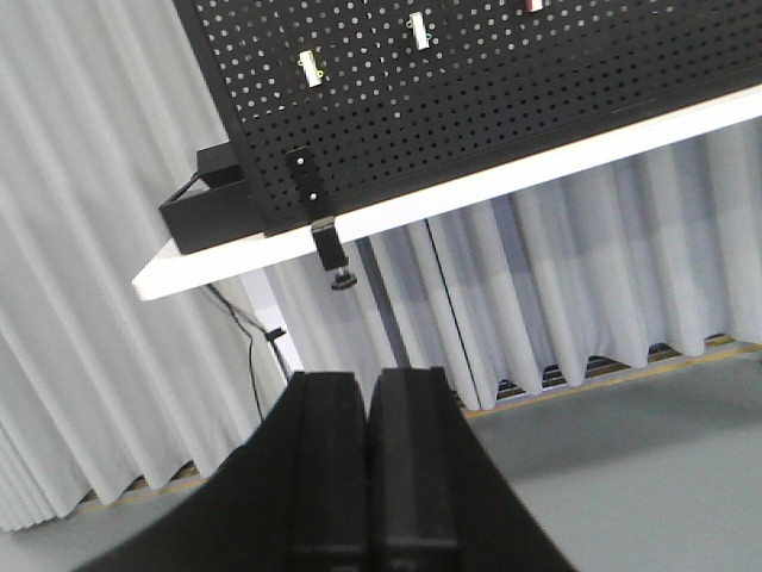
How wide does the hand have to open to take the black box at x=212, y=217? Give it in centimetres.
7.2
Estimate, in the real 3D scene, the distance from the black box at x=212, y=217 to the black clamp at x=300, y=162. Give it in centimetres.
14.7
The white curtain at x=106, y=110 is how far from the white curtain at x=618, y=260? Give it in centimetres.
128.3
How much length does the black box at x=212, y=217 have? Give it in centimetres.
11.1
